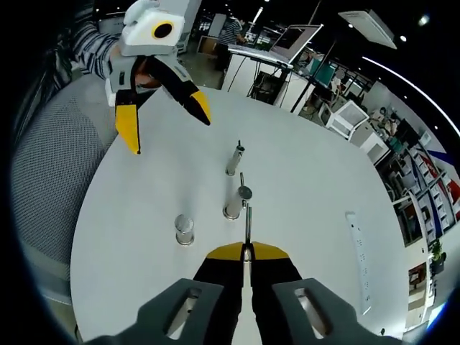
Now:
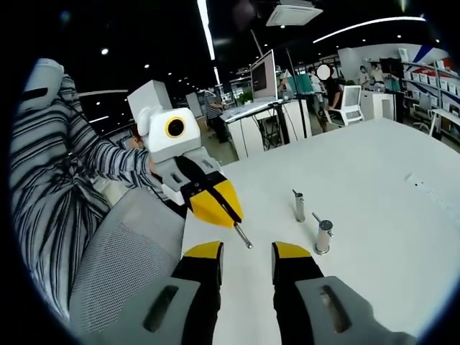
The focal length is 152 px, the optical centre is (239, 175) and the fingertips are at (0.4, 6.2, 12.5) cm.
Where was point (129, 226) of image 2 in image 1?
[80, 105]
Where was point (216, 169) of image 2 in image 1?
[189, 79]
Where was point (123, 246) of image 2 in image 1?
[66, 124]
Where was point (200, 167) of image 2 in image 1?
[175, 72]
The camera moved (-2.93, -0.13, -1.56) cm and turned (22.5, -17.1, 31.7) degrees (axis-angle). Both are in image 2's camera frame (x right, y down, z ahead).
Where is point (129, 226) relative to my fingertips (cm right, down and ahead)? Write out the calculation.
Same point in image 1: (80, 105)
Lens distortion: too large to triangulate
Depth by eye ≈ 24.6 cm
Right of the camera ≈ -23.4 cm
Down from the camera ≈ 10.6 cm
Offset = (right, down, depth) - fingertips = (-23.4, 10.6, 24.6) - (0.4, 6.2, 12.5) = (-23.8, 4.4, 12.1) cm
Would the fingertips close on that exact spot? no
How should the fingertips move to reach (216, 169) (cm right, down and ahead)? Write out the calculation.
Same point in image 1: (189, 79)
Lens distortion: too large to triangulate
Depth by eye ≈ 18.4 cm
Right of the camera = (x - centre x) * depth / focal length = (216 - 239) * 18.4 / 152 = -2.8 cm
Down from the camera = (y - centre y) * depth / focal length = (169 - 175) * 18.4 / 152 = -0.7 cm
Offset = (right, down, depth) - fingertips = (-2.8, -0.7, 18.4) - (0.4, 6.2, 12.5) = (-3.2, -6.9, 5.9) cm
Would the fingertips close on that exact spot? no
